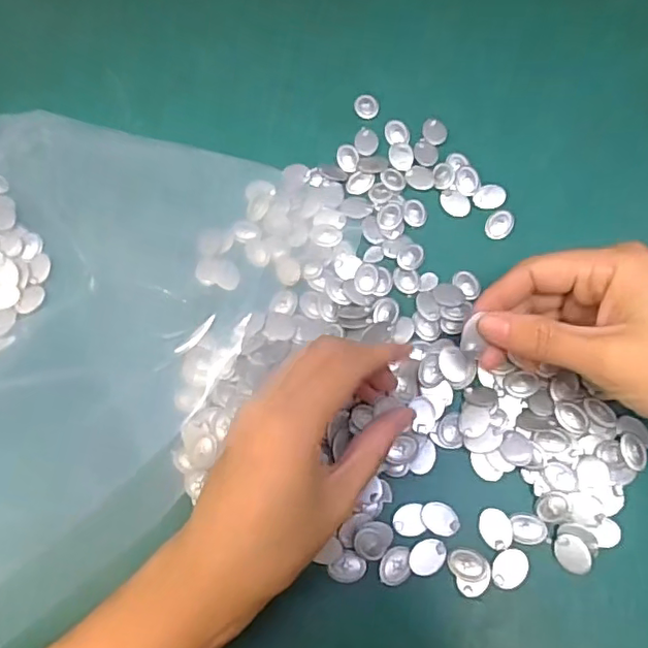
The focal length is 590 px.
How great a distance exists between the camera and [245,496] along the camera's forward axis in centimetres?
22.9

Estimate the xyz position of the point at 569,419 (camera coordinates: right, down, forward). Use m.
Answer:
(0.125, 0.049, 0.303)

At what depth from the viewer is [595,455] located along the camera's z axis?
0.980 ft

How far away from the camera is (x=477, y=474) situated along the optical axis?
304 mm

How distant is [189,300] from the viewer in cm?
34.0

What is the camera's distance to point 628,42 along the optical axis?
392mm

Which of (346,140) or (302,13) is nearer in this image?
(346,140)

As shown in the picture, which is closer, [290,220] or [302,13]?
[290,220]

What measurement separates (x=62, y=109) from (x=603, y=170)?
34.7 centimetres

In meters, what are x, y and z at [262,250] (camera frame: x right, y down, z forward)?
(-0.036, -0.044, 0.351)

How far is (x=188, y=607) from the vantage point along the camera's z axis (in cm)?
23.3

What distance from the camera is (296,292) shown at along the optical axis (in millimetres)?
342

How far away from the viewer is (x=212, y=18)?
1.357 feet

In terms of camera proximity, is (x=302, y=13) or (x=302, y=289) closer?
(x=302, y=289)

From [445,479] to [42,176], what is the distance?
296 mm

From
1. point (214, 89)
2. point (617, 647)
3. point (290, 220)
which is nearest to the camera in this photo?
point (617, 647)

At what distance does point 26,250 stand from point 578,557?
1.140 feet

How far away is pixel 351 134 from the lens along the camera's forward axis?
1.234 feet

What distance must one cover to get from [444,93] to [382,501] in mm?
262

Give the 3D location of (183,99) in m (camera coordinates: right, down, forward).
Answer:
(-0.093, -0.149, 0.393)

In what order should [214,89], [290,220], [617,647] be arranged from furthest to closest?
[214,89]
[290,220]
[617,647]

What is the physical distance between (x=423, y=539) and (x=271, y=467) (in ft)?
0.360
